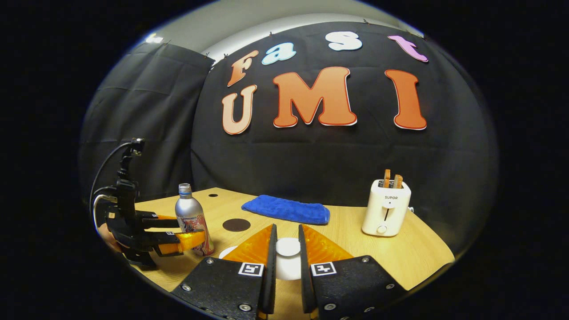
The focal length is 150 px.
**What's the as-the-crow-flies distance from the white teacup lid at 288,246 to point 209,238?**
23.9 cm

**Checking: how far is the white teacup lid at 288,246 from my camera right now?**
10.5 cm

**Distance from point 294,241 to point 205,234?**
22.2 cm

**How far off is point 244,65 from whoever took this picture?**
71.1 cm

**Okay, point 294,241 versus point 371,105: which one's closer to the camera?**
point 294,241

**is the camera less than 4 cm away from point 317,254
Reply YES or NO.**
NO

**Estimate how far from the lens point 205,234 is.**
22.3 cm

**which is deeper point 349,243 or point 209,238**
point 349,243

